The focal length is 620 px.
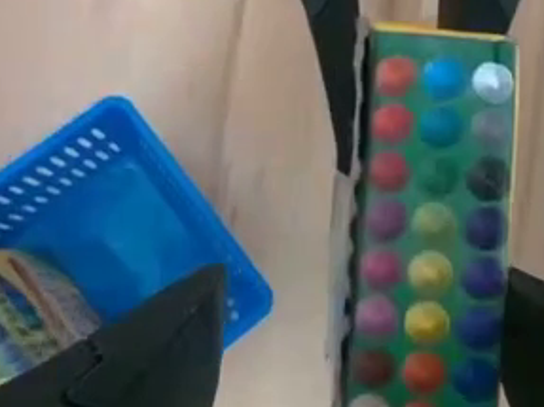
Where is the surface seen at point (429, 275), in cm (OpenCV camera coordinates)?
(2.4, 1.1, 9.4)

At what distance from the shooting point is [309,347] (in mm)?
315

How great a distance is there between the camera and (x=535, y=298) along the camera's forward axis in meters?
0.088

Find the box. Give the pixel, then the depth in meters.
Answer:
(427, 245), 0.094 meters

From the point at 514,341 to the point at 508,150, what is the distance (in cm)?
2.9

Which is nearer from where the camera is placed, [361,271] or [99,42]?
[361,271]

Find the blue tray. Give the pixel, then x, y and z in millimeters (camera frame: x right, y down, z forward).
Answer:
[90,239], at (-90, 18, 312)

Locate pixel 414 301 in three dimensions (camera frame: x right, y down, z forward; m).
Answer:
(0.022, 0.015, 0.094)

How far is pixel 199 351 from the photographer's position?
8.9 cm

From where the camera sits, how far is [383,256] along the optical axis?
95mm

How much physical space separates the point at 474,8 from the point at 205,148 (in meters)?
0.206

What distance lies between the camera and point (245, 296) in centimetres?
26.3

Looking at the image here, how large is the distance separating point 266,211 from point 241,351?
7.2 centimetres

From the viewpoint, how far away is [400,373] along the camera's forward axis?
0.304ft

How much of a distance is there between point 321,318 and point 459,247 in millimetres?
228

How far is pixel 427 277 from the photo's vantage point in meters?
0.094

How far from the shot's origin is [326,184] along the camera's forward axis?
1.043 ft

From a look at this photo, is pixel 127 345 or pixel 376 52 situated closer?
pixel 127 345

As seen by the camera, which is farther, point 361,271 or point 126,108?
point 126,108
